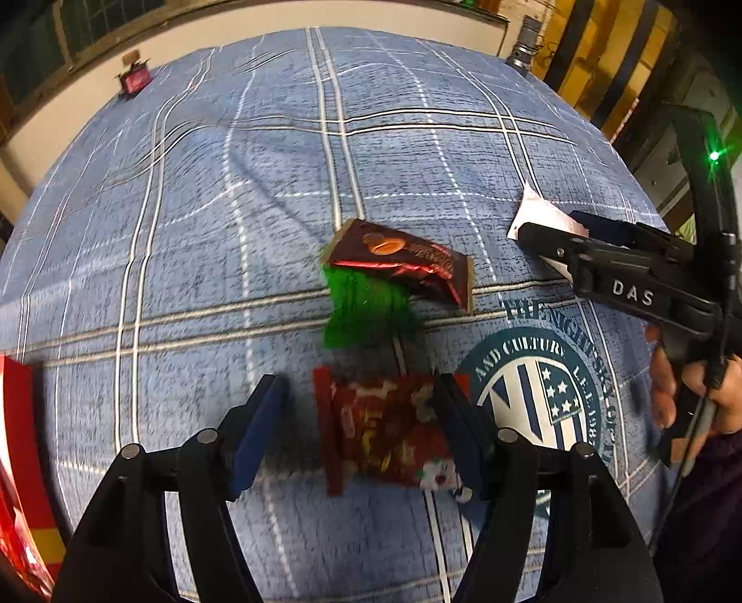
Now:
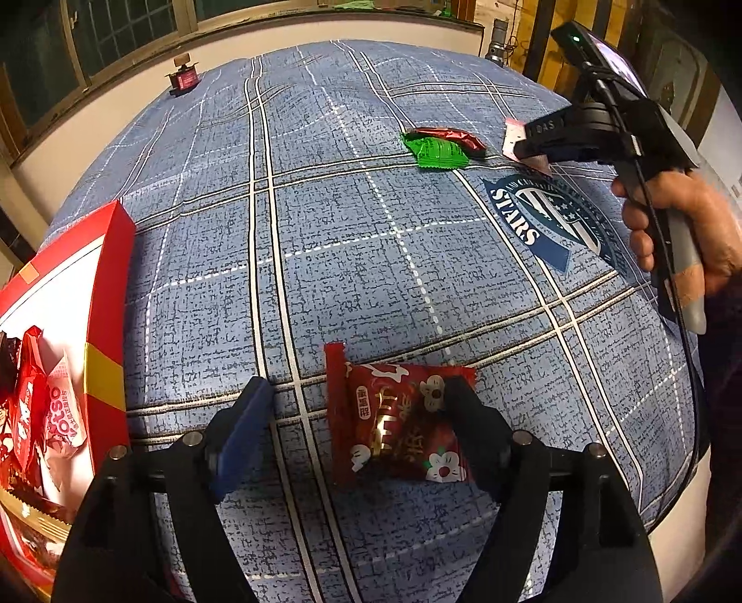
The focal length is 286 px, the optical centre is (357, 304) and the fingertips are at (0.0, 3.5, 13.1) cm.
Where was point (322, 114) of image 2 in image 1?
[215, 194]
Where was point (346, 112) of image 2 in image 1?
[244, 197]
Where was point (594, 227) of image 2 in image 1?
[593, 412]
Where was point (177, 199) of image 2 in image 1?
[64, 326]
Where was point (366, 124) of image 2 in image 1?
[269, 224]
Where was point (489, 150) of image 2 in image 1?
[475, 271]
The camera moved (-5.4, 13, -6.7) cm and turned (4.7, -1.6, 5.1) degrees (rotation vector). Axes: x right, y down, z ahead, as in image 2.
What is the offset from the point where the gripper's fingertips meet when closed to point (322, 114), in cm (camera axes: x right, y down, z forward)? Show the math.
Match in image 1: (215, 194)
Lens distortion: too large to triangulate
Estimated depth: about 22.4 cm
Right of the camera: about -3.3 cm
Down from the camera: about -17.7 cm
From the fingertips = (right, down, depth) - fingertips = (-3.3, -17.7, 22.4) - (0.0, 3.5, 13.1) = (-3.3, -21.2, 9.3) cm
If I closed now, would that point be between the fingertips? no
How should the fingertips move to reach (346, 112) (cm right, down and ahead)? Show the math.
Match in image 1: (244, 197)
Lens distortion: too large to triangulate
Estimated depth: about 21.7 cm
Right of the camera: about -1.0 cm
Down from the camera: about -17.3 cm
From the fingertips = (right, down, depth) - fingertips = (-1.0, -17.3, 21.7) - (0.0, 3.5, 13.1) = (-1.0, -20.8, 8.6) cm
If I closed now, would that point be between the fingertips? no
